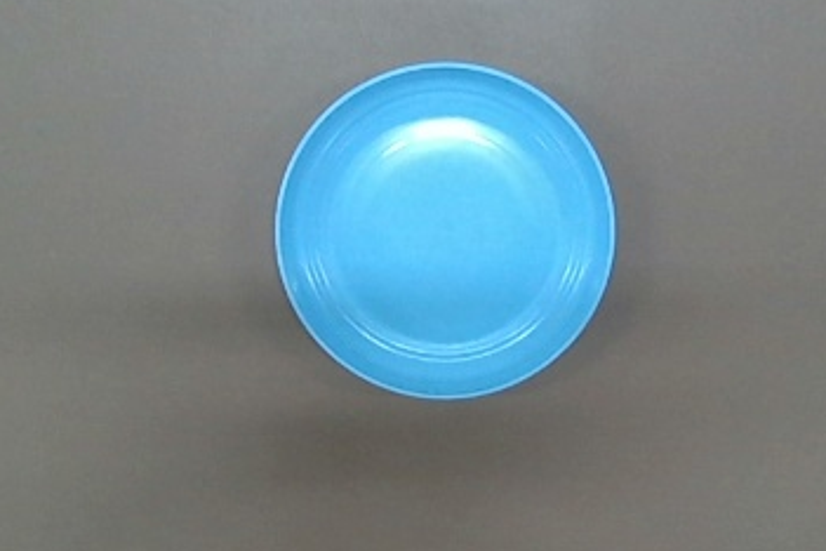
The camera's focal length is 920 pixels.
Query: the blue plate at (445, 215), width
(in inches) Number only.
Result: 7.8
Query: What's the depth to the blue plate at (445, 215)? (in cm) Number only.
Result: 55.1
